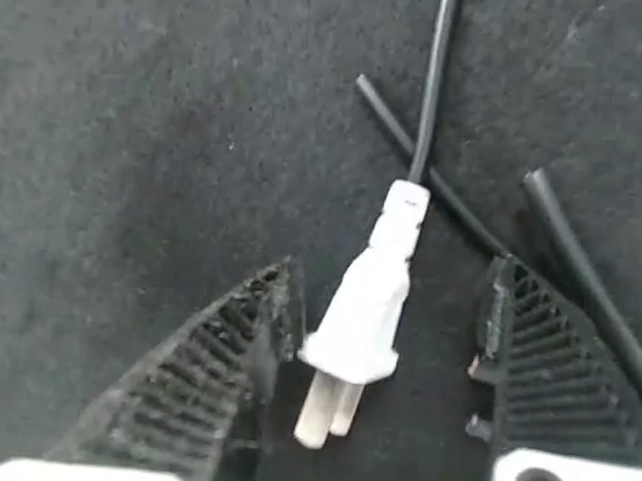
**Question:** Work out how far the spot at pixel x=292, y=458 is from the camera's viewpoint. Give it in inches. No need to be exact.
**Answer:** About 6 in from the camera.

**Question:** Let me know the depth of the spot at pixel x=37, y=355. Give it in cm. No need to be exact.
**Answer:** It's about 15 cm away.

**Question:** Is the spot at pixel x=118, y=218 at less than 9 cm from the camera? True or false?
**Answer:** false

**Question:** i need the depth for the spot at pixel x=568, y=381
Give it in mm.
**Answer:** 96 mm.

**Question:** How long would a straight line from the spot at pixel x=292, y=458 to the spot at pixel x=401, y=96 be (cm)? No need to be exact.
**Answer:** It comes to 8 cm.

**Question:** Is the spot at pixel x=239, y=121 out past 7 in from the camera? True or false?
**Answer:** false

